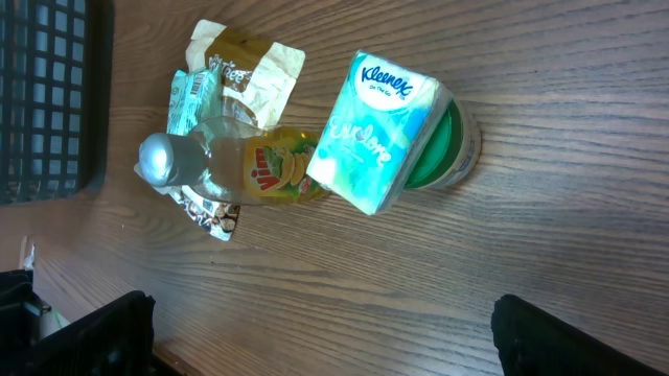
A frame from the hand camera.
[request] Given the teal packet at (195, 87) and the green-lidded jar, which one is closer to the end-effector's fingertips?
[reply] The green-lidded jar.
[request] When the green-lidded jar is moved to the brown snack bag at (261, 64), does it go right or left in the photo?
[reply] Left.
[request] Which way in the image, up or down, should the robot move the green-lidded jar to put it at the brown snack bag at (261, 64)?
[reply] Up.
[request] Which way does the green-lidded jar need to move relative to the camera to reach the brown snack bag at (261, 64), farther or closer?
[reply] Farther.
